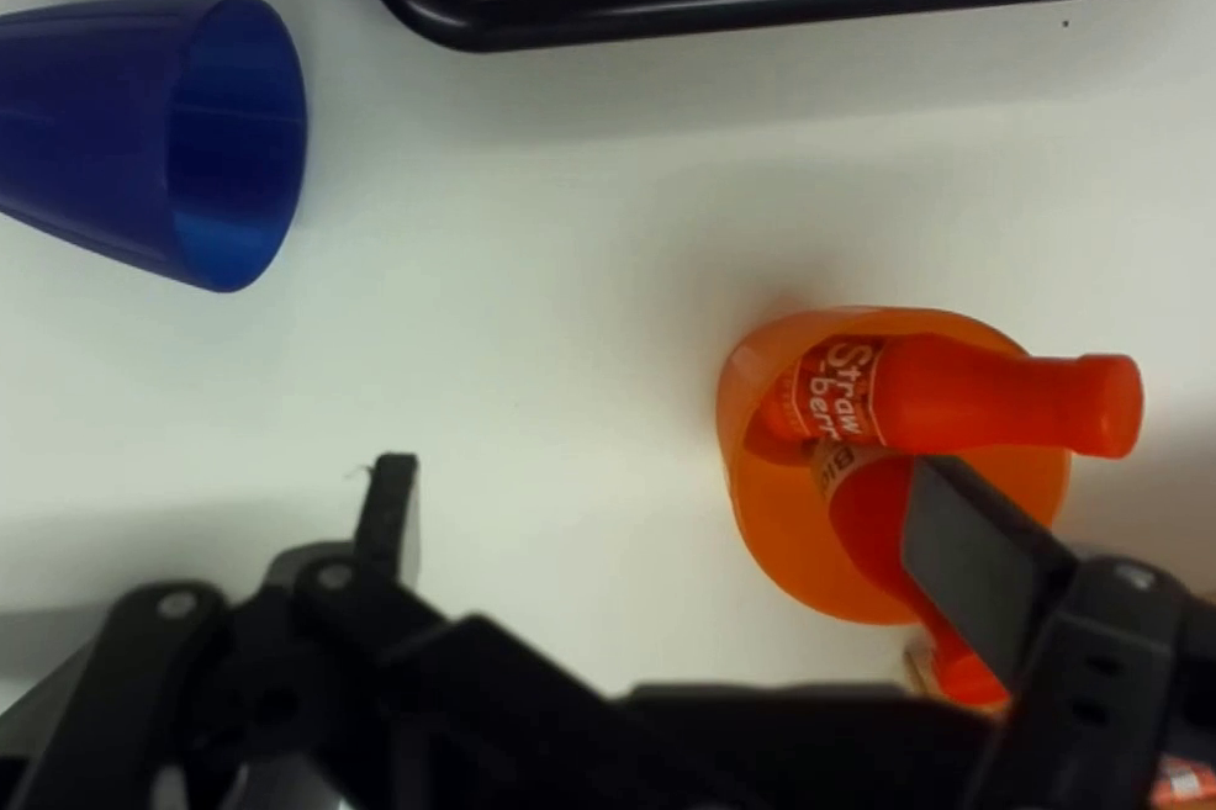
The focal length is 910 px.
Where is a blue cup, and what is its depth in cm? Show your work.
Position in the image: (62, 126)
Edges: (112, 0), (117, 260)
Span in the image = √((117 - 112)² + (260 - 0)²) = 260 px
Actual span ≈ 6.5 cm
Depth = focal length · actual span / span in the image = 910 · 6.5 / 260 = 22.8 cm
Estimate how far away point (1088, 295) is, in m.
0.28
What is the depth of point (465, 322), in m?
0.29
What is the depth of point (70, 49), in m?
0.22
